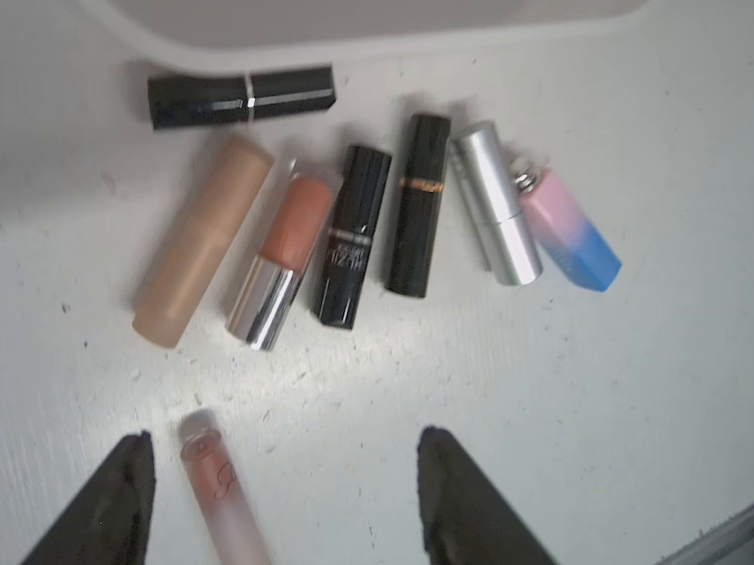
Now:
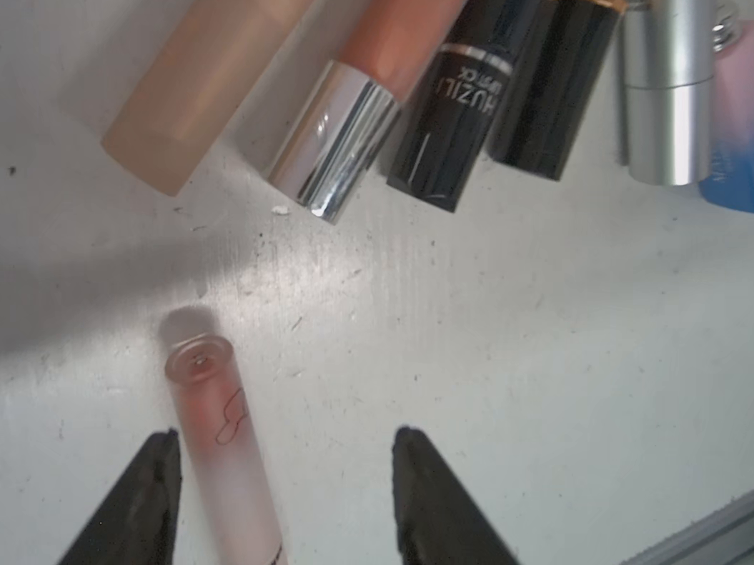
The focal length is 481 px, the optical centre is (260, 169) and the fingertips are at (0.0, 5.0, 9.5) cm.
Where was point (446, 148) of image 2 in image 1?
[338, 294]
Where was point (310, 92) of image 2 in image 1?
[246, 277]
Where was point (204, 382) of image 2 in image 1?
[203, 458]
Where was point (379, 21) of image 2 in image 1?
[279, 231]
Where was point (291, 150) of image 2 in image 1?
[238, 313]
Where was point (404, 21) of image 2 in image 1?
[294, 228]
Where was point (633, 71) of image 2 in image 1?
[475, 215]
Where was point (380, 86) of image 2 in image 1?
[284, 267]
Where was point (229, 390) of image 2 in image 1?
[220, 462]
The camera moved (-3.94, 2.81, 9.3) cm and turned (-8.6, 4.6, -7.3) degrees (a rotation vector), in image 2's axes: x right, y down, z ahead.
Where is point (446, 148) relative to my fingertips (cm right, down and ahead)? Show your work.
Same point in image 1: (338, 294)
Lens distortion: small
Without the rotation = (338, 294) rotated by (8.6, -4.6, 7.3) degrees = (286, 225)
Parallax in x = 286 - 446 = -160 px
Pixels from centre = 286 - 260 = 26 px
Depth = (focal length * move right - pixels from centre * move ahead) / parallax = (481 * (-3.94) - 26 * 9.3) / (-160) = (-1895.14 - 241.8) / (-160) = -2136.94 / (-160) = 13.4 cm
Right of the camera = (x - centre x) * depth / focal length = (446 - 260) * 13.4 / 481 = 5.2 cm
Down from the camera = (y - centre y) * depth / focal length = (148 - 169) * 13.4 / 481 = -0.6 cm
Offset = (right, down, depth) - fingertips = (5.2, -0.6, 13.4) - (0.0, 5.0, 9.5) = (5.2, -5.6, 3.9) cm
Between the fingers? no
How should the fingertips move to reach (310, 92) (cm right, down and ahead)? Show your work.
Same point in image 1: (246, 277)
Lens distortion: small
Without the rotation = (246, 277) rotated by (8.6, -4.6, 7.3) degrees = (199, 199)
Parallax in x = 199 - 310 = -111 px
Pixels from centre = 199 - 260 = -61 px
Depth = (focal length * move right - pixels from centre * move ahead) / parallax = (481 * (-3.94) - (-61) * 9.3) / (-111) = (-1895.14 - (-567.3)) / (-111) = -1327.84 / (-111) = 12.0 cm
Right of the camera = (x - centre x) * depth / focal length = (310 - 260) * 12.0 / 481 = 1.2 cm
Down from the camera = (y - centre y) * depth / focal length = (92 - 169) * 12.0 / 481 = -1.9 cm
Offset = (right, down, depth) - fingertips = (1.2, -1.9, 12.0) - (0.0, 5.0, 9.5) = (1.2, -6.9, 2.5) cm
Between the fingers? no
